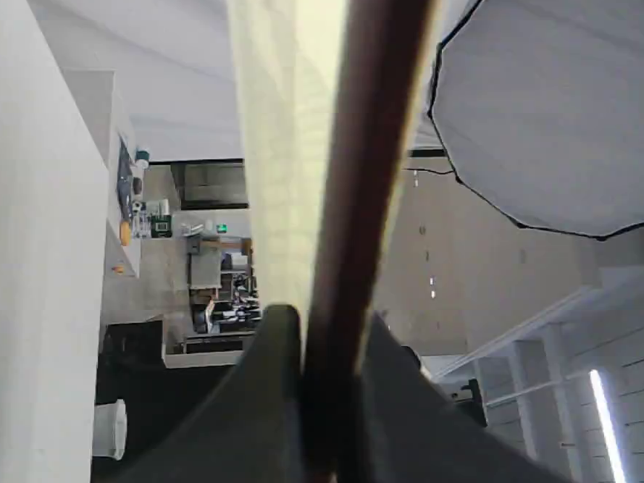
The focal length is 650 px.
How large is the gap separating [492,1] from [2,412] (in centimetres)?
198.5

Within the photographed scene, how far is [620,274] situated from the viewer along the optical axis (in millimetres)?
4126

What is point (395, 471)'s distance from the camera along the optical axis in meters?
0.07

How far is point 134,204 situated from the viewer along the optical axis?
1.71 metres

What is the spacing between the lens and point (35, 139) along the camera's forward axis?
1.528 ft

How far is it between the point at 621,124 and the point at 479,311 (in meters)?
3.65

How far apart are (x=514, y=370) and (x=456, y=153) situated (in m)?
4.19

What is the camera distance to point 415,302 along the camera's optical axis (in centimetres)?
582.1

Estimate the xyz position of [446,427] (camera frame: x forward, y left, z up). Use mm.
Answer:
(79, -15, -22)

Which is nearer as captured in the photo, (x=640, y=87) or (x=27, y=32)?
(x=27, y=32)

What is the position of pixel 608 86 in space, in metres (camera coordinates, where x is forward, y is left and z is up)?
(1.982, -0.868, 0.471)

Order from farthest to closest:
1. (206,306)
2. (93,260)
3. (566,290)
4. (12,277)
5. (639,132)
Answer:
(206,306), (566,290), (639,132), (93,260), (12,277)

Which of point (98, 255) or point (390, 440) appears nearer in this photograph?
point (390, 440)

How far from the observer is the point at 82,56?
1549mm

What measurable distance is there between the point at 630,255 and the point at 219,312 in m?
4.35

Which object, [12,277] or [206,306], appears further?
[206,306]

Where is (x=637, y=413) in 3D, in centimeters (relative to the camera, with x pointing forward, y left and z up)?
(461.3, -214.4, -115.9)

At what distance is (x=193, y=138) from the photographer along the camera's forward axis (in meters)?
2.02

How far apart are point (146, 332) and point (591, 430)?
3.35 meters

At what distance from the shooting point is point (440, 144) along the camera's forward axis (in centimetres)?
220.3

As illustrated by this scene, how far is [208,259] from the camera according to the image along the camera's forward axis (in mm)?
7287

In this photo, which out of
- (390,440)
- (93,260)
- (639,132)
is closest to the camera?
(390,440)

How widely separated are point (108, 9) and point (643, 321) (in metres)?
4.15
